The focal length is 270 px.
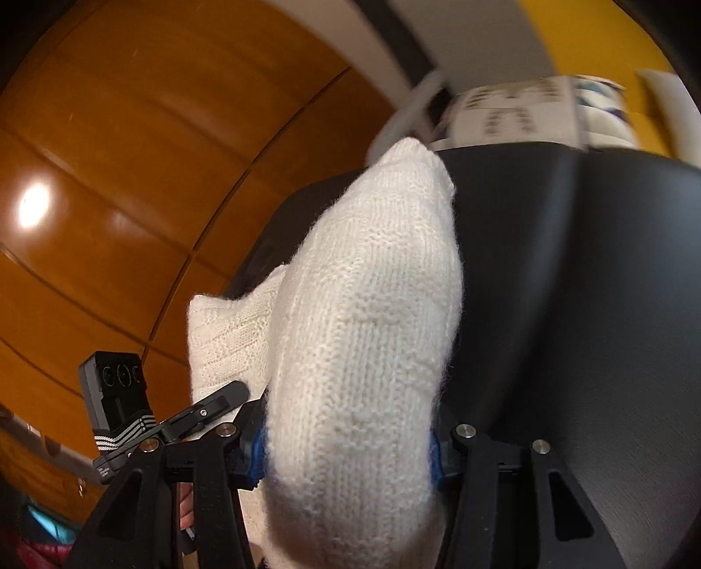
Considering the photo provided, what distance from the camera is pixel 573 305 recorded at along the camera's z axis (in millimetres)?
140

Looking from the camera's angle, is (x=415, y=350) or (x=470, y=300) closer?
(x=415, y=350)

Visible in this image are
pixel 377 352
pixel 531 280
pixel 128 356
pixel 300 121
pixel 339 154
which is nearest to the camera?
pixel 377 352

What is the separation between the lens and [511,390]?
15.2 cm

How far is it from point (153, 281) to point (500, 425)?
107.2 centimetres

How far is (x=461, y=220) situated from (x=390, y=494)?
0.259 metres

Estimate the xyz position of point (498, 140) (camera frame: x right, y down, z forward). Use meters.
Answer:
(0.304, -0.327, 0.394)

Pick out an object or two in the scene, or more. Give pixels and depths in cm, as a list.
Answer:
- white printed box (526, 114): 33.1 cm

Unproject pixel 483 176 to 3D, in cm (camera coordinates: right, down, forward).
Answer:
(15.9, -14.8, 25.3)

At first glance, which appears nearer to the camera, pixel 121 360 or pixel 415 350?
pixel 415 350

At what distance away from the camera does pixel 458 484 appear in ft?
0.215

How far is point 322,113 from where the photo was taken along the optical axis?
98.4 cm

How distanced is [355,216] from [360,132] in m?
1.269

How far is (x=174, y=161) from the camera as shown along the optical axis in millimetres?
737

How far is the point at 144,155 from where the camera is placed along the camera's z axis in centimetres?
66.2

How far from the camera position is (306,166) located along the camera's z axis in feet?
3.355

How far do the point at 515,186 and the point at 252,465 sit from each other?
30.3 cm

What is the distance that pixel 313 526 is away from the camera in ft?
0.223
